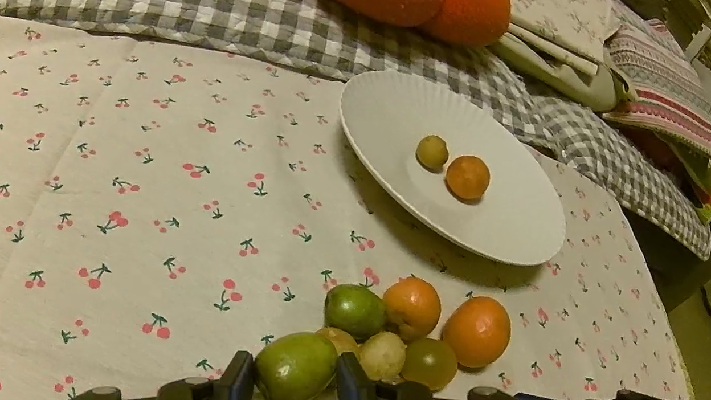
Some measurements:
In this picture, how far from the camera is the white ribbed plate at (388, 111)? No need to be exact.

34 centimetres or so.

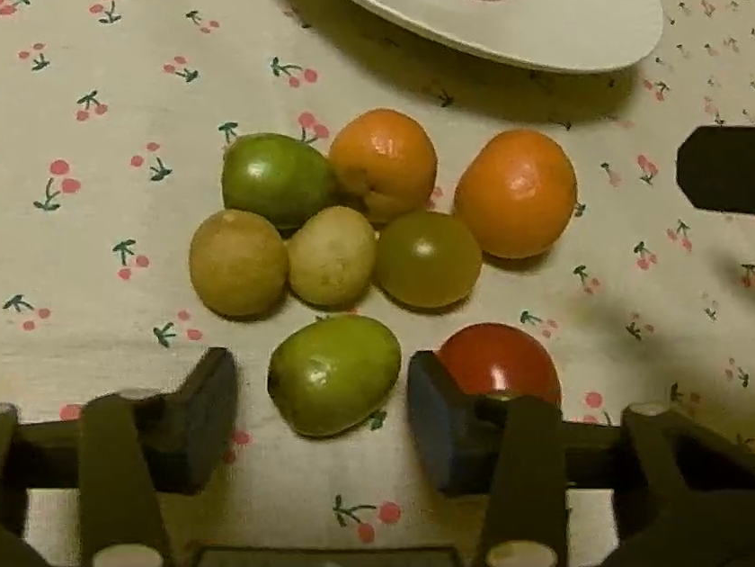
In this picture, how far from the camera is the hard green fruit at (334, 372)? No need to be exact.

15 centimetres or so.

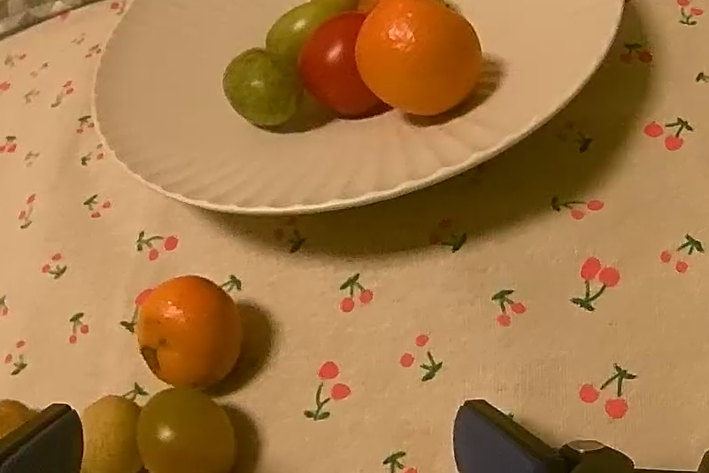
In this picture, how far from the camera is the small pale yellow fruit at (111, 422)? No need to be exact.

20 centimetres or so.

